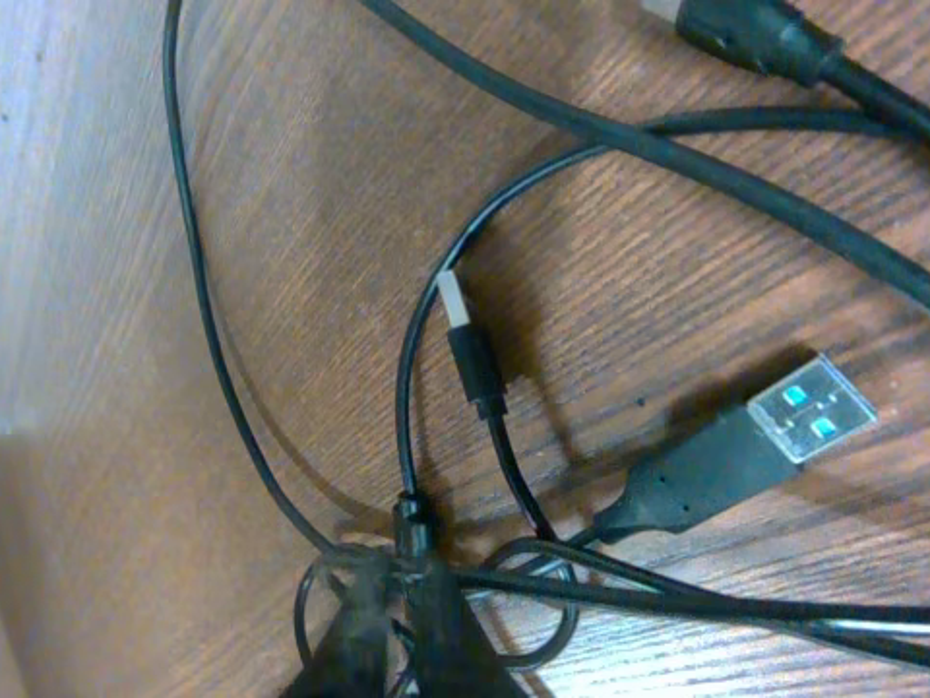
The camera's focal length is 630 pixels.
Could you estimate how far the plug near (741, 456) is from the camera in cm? about 10.2 cm
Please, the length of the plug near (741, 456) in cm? about 5.1 cm
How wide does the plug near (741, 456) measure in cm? about 1.3 cm
